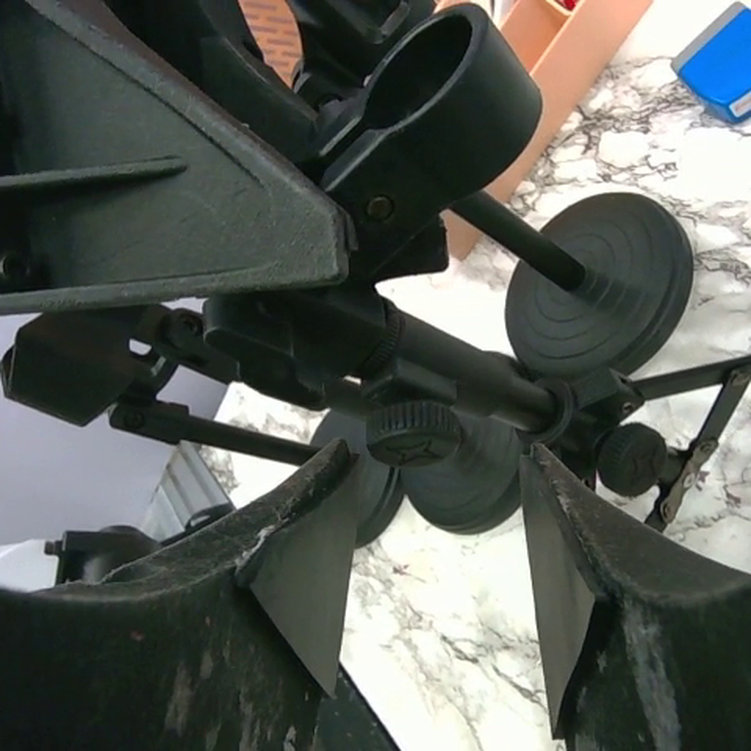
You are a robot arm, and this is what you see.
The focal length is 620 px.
(1) Along the approach direction, how far must the gripper still advance to reach the small blue box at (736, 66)? Measure in cm. No need to be exact.
Solution: 23 cm
(2) Could you tell me how far to the left or right the small blue box is from the fingers? Measure in cm. No need to be exact.
Solution: right: 14 cm
(3) What's the distance from my viewpoint to the knob at (410, 434)? Measure in cm. No need to be exact.
Solution: 14 cm
